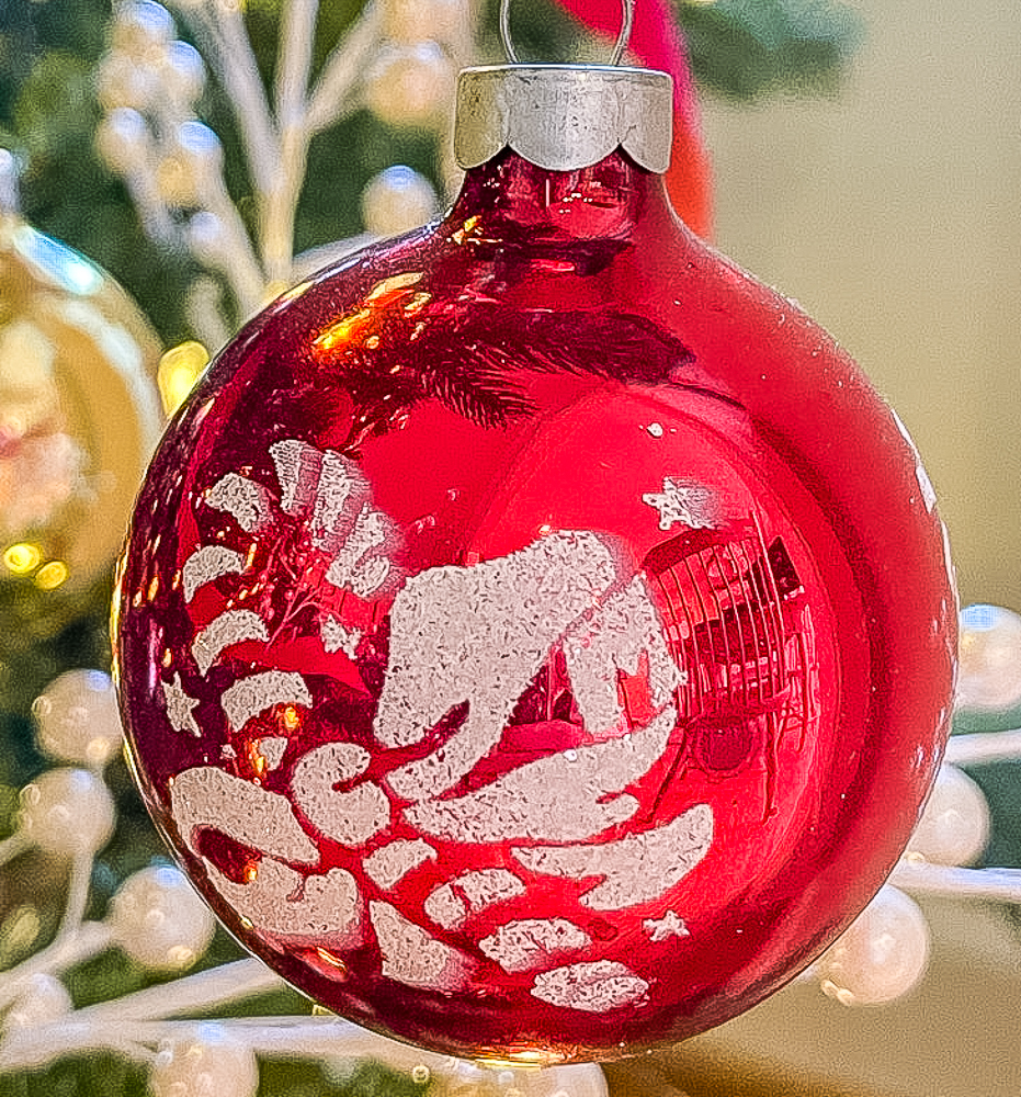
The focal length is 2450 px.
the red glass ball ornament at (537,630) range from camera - 6.6in
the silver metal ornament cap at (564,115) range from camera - 7.2in
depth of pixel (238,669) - 6.9in
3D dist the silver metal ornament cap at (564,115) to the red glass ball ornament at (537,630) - 1.6in
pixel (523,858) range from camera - 6.7in
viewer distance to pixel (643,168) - 7.4in
